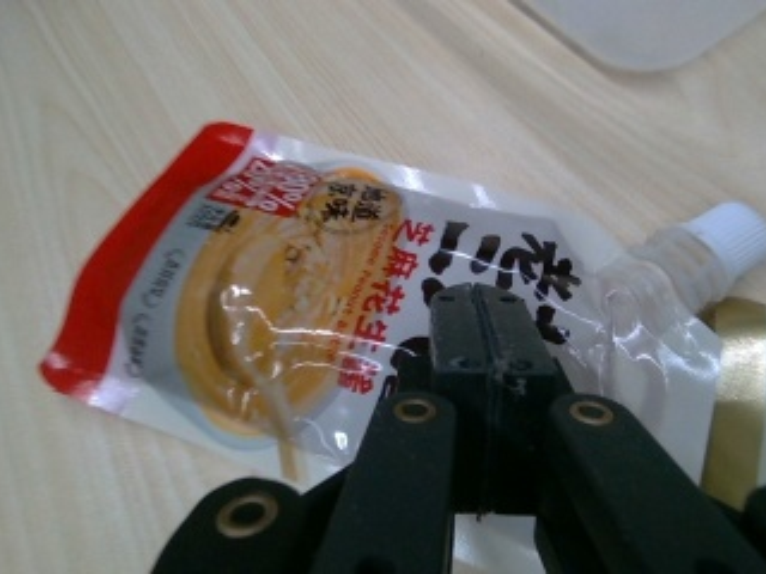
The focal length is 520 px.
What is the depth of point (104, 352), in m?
0.136
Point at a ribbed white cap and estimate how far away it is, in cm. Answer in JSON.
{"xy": [728, 228], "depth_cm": 12.1}
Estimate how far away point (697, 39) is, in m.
0.162
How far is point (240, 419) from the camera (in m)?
0.129
